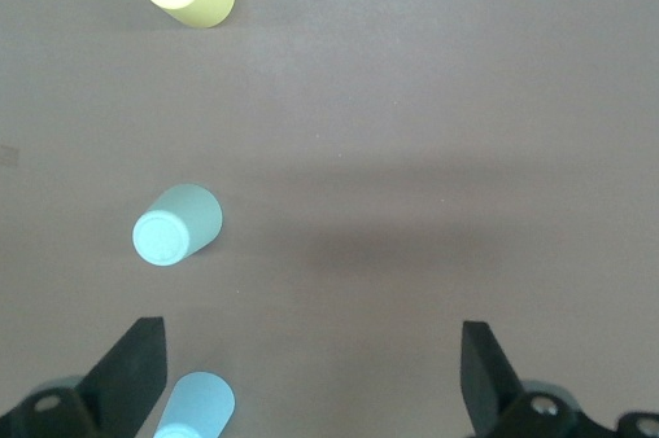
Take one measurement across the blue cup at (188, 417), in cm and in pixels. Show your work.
Physical span ≈ 6.8 cm
Endpoints: (164, 407), (221, 432)
Apparent span = sqrt((221 - 164)^2 + (432 - 407)^2) = 62 px
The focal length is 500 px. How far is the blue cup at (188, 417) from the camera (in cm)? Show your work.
Depth = focal length * physical span / apparent span = 500 * 6.8 / 62 = 54.8 cm
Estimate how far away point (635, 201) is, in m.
0.552
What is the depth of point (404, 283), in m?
0.572
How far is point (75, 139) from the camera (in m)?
0.557
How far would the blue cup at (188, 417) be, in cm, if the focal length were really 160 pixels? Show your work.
Depth = focal length * physical span / apparent span = 160 * 6.8 / 62 = 17.5 cm
